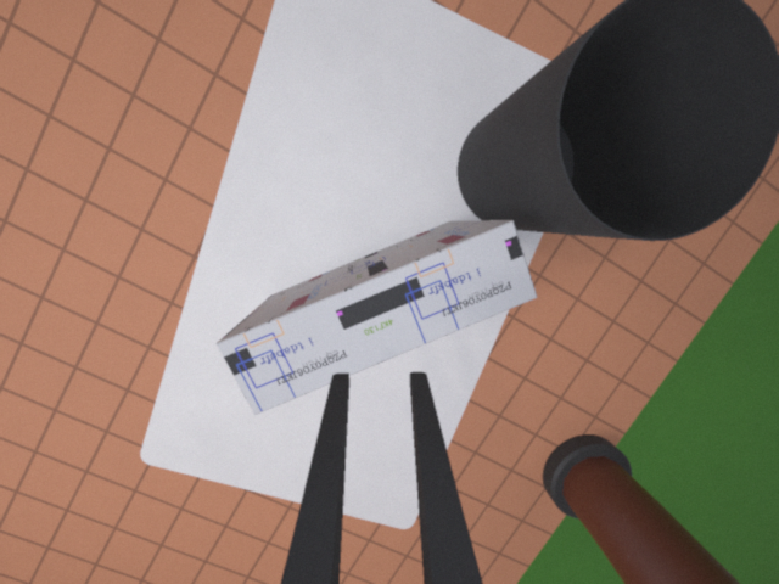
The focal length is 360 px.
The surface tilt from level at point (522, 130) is 89 deg.
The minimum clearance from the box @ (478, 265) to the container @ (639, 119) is 1.8cm.
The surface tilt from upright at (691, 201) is 0 deg.
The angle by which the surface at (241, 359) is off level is 0 deg.
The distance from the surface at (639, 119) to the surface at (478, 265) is 16.2cm.
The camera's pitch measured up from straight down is 12 deg.
